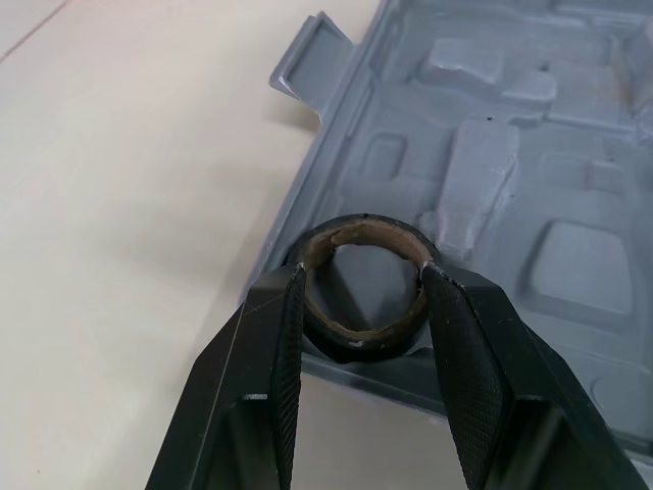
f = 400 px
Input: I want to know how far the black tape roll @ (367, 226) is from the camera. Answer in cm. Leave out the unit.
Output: 11.8
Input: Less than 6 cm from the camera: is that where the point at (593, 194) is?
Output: No
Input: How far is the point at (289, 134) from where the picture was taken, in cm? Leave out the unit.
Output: 15.6
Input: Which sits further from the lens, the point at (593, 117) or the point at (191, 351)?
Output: point at (593, 117)
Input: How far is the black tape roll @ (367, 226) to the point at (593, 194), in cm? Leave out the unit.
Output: 7.5
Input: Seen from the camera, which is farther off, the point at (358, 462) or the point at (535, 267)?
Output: point at (535, 267)
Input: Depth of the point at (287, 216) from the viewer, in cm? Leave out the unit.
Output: 11.5
